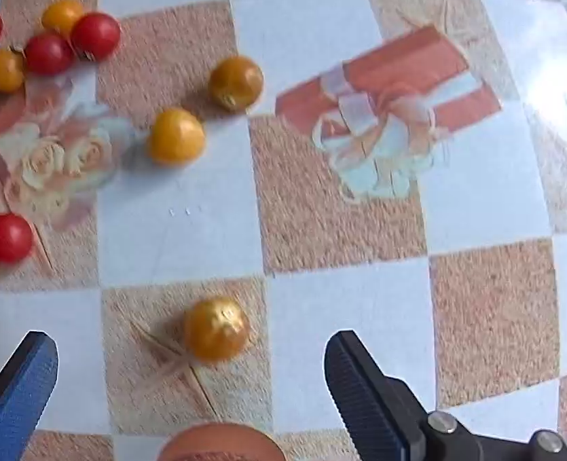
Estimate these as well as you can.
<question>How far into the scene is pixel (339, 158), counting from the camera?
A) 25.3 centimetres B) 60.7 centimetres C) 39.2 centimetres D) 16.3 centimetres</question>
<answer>D)</answer>
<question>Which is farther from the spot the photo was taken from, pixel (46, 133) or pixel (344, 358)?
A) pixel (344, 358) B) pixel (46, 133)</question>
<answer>B)</answer>
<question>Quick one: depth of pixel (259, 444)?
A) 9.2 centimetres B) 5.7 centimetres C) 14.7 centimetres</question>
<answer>C)</answer>
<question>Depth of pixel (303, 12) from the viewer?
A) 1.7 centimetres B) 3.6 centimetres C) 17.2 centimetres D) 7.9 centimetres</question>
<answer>C)</answer>
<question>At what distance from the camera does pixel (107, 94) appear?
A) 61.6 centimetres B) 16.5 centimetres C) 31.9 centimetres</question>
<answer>B)</answer>
